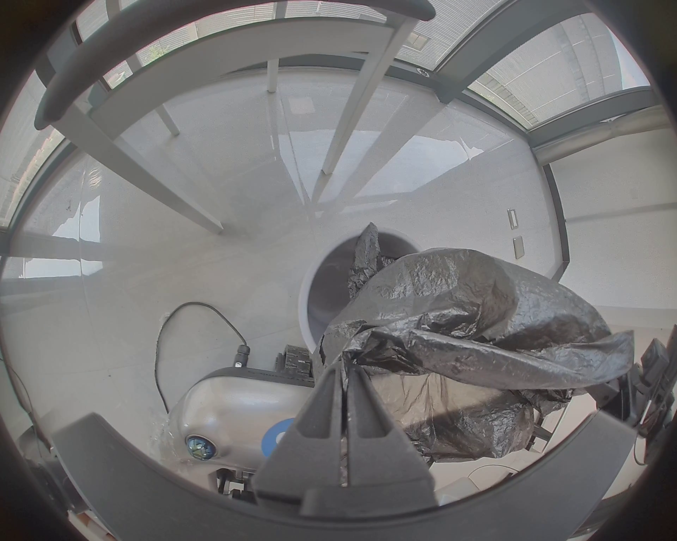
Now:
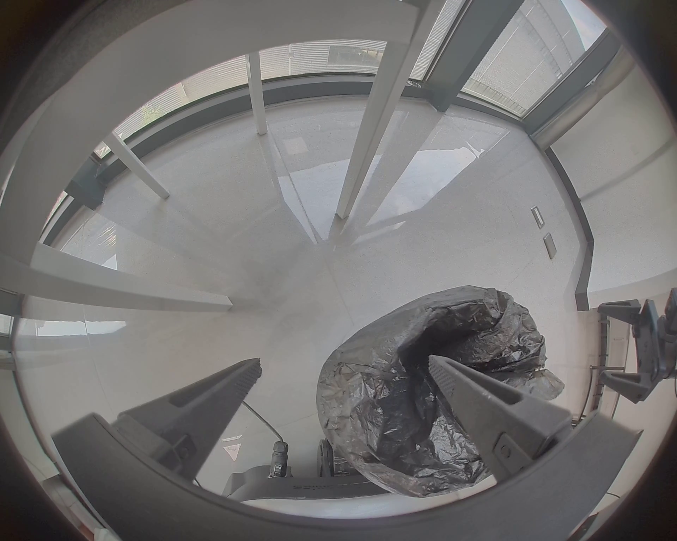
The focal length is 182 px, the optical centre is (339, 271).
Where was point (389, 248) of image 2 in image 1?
[362, 208]
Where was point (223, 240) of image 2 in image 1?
[223, 177]
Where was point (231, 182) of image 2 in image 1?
[238, 130]
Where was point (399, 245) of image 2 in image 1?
[371, 208]
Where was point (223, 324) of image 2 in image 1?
[211, 247]
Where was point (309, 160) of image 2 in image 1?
[309, 123]
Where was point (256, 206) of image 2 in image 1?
[256, 153]
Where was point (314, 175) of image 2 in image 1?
[311, 136]
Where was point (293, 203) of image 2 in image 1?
[288, 156]
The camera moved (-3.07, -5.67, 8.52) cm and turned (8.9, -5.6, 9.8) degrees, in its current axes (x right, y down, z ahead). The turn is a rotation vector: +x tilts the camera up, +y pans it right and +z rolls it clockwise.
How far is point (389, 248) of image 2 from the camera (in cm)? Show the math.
Match in image 1: (362, 208)
Lens distortion: small
Corrected for the turn = (362, 208) rotated by (-8.9, 5.6, -9.8) degrees = (370, 233)
Disparity in x = 370 - 389 = -19 px
Pixels from centre = 370 - 339 = 31 px
Depth = (focal length * move right - pixels from centre * move ahead) / disparity = (182 * (-3.07) - 31 * 8.52) / (-19) = (-558.74 - 264.12) / (-19) = -822.86 / (-19) = 43.3 cm
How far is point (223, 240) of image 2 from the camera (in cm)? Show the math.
Match in image 1: (223, 177)
Lens distortion: too large to triangulate
Depth by eye: about 36.6 cm
